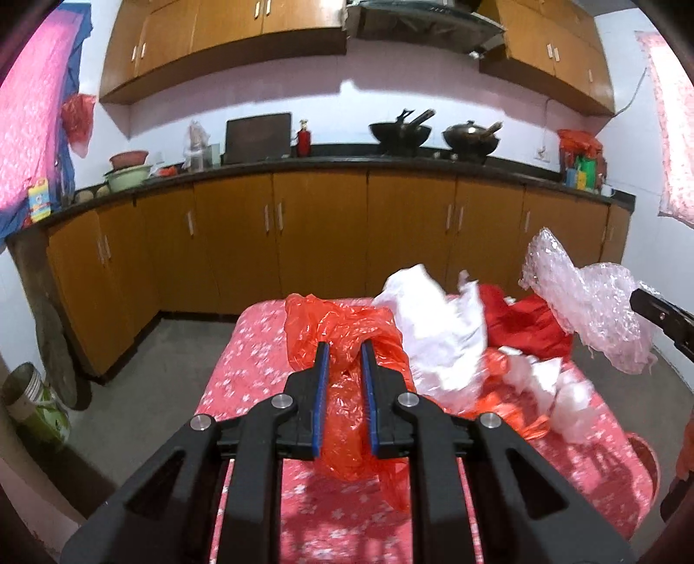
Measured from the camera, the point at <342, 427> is 9.7 centimeters away.
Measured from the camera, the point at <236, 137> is 135.7 centimeters away.
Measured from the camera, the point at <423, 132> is 108.6 centimeters away.
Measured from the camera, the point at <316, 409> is 7.8 centimeters away.
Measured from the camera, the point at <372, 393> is 8.8 centimeters away.
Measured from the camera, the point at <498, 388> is 26.4 centimeters away.
